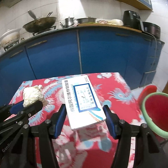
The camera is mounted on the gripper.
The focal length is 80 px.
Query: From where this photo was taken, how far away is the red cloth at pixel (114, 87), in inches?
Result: approx. 11.3 in
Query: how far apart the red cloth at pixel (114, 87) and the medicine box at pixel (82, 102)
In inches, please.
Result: approx. 8.5 in
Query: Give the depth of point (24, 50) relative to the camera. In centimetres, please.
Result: approx. 40.1 cm
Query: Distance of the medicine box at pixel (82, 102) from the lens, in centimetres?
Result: approx. 10.5 cm
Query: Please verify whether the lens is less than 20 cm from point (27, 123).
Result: yes
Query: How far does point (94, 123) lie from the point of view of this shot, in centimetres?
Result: approx. 8.8 cm
